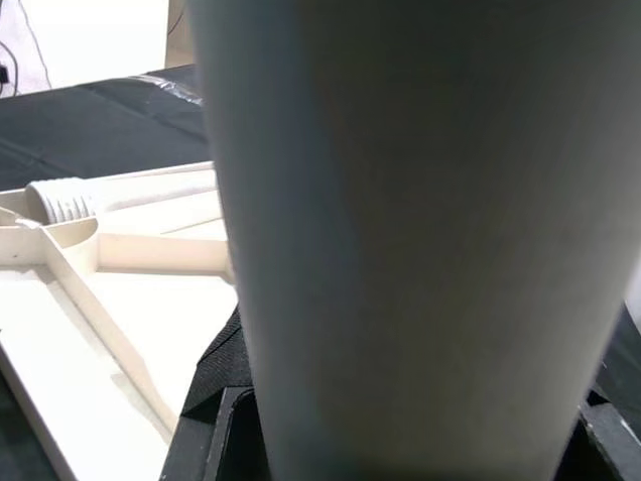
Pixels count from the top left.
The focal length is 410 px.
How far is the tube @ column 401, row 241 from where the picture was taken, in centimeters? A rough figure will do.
roughly 4 cm

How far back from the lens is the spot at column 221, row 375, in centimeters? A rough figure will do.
roughly 7 cm

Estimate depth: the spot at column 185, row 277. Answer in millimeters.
roughly 323 mm

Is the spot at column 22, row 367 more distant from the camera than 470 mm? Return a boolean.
false

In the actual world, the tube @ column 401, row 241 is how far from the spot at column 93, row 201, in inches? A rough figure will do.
roughly 13 in

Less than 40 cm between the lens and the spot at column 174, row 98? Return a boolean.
false

